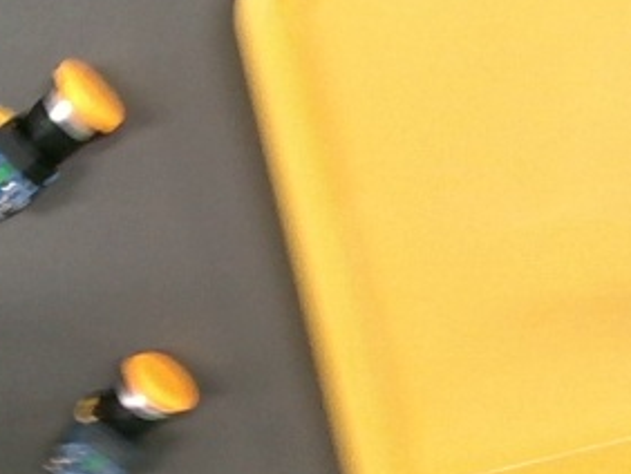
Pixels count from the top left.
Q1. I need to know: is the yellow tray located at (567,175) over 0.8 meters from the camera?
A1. Nope

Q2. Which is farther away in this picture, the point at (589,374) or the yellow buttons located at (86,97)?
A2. The point at (589,374)

